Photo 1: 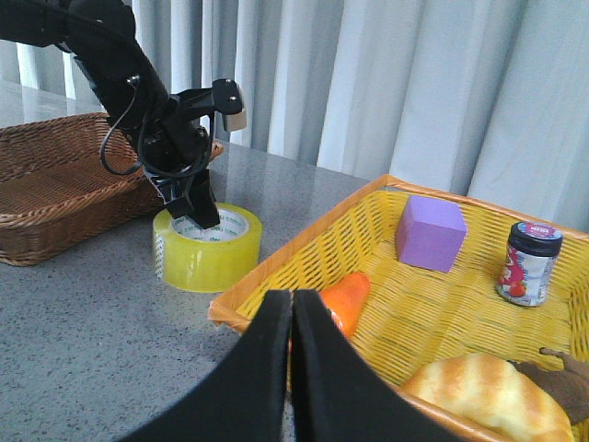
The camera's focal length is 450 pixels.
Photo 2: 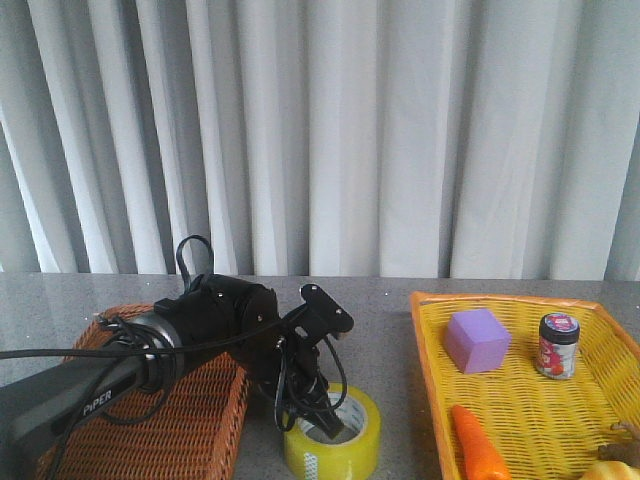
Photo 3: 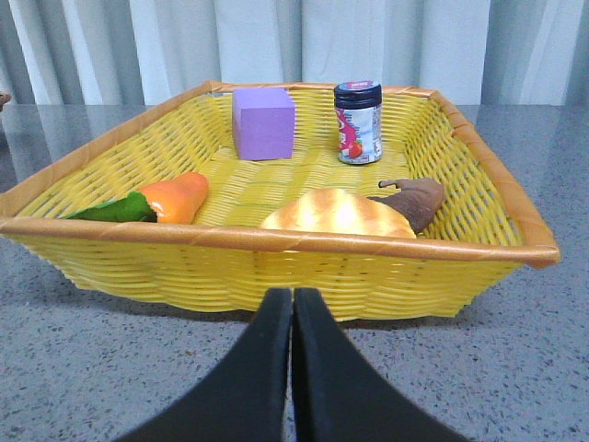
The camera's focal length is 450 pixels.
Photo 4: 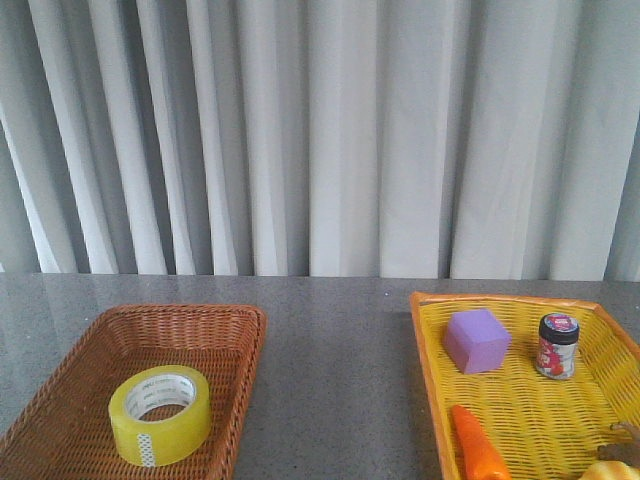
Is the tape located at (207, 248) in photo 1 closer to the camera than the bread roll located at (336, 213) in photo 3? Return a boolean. False
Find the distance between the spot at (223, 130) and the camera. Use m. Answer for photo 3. 0.533
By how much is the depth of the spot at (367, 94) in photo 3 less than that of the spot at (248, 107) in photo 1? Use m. 0.409
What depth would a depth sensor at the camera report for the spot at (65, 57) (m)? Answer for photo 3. 0.750
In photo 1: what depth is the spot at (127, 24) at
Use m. 0.366
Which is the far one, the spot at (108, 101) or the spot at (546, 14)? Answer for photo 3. spot at (108, 101)
